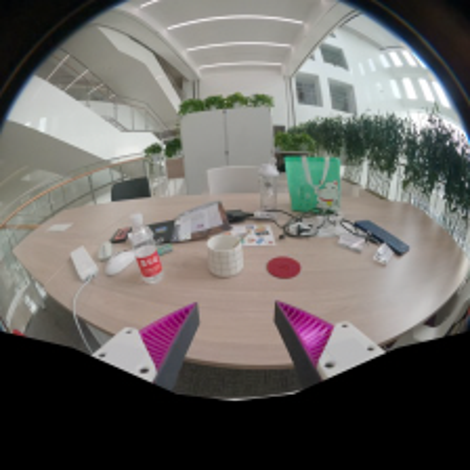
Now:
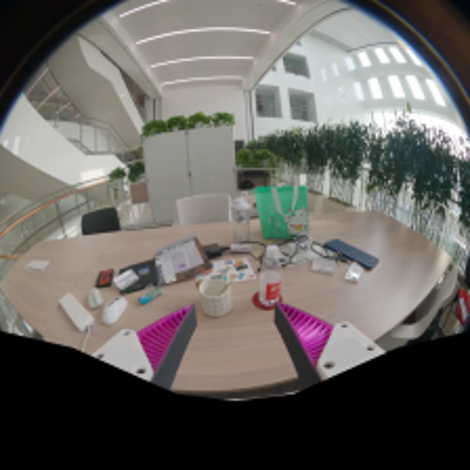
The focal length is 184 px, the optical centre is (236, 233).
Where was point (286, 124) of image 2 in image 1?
[326, 112]
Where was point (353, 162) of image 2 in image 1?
[390, 155]
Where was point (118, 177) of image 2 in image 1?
[154, 152]
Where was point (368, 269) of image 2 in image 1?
[398, 254]
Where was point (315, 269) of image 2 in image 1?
[342, 244]
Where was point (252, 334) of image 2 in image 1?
[257, 301]
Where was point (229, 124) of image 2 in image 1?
[268, 106]
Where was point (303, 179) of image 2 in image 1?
[341, 168]
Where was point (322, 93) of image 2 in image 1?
[361, 86]
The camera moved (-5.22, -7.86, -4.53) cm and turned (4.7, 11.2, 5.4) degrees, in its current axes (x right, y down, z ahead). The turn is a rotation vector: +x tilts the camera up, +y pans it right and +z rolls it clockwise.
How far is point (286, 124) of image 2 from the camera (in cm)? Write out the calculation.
In image 1: (326, 112)
Lens distortion: too large to triangulate
Depth by eye ≈ 605.6 cm
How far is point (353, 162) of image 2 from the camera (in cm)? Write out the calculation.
In image 1: (390, 155)
Lens distortion: too large to triangulate
Depth by eye ≈ 235.7 cm
